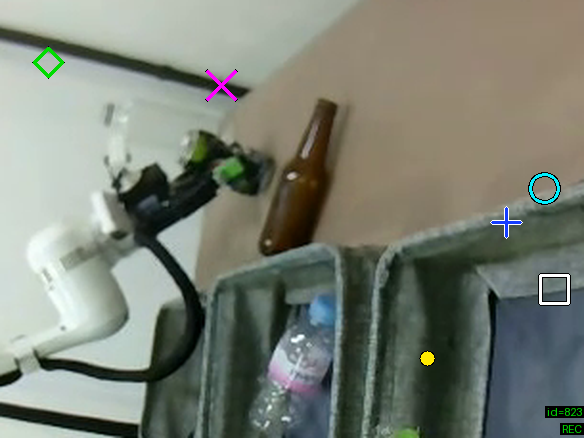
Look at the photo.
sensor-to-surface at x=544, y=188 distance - 47.6cm
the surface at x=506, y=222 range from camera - 40.1cm
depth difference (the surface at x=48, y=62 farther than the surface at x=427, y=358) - 115.3cm
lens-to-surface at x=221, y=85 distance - 187.1cm
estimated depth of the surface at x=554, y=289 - 43.2cm
